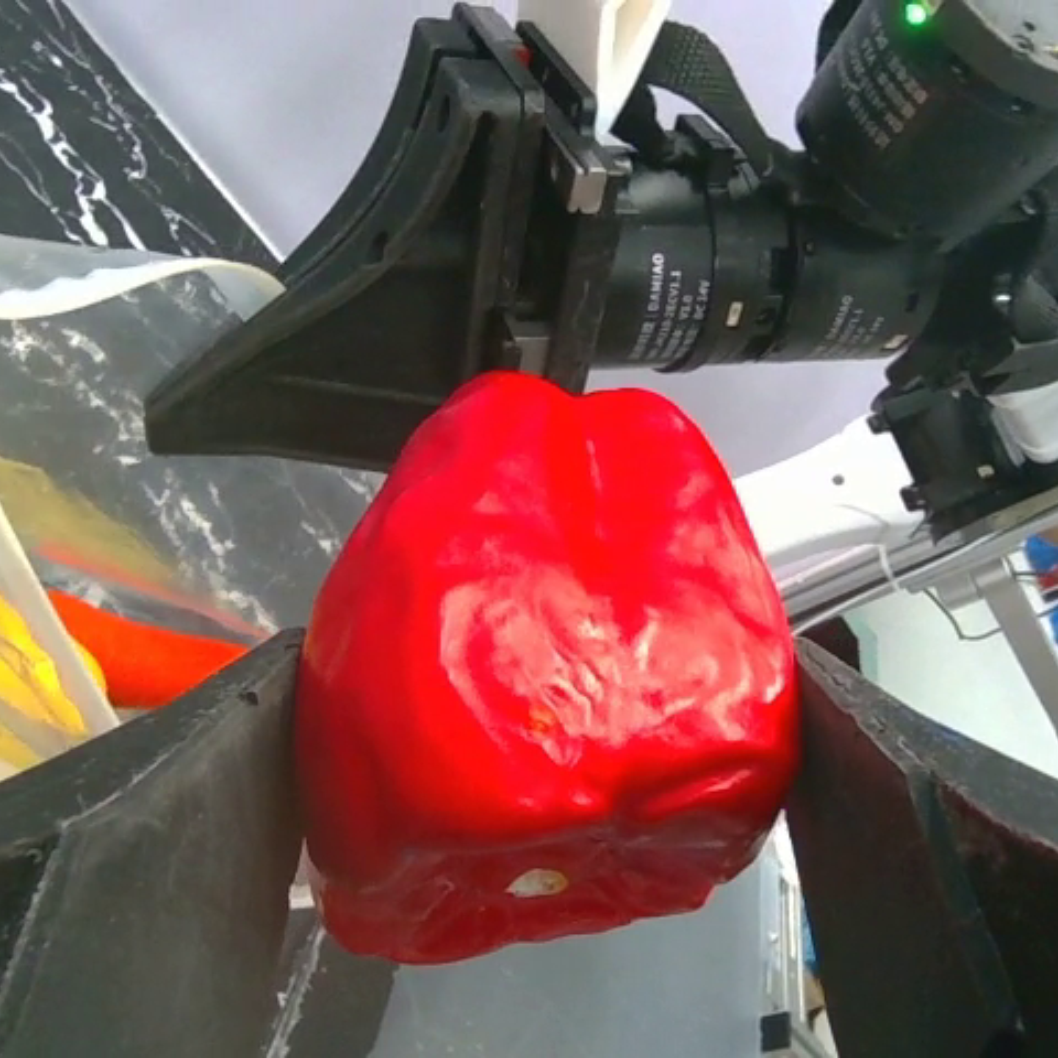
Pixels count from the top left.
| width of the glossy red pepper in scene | 6cm |
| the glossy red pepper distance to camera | 11cm |
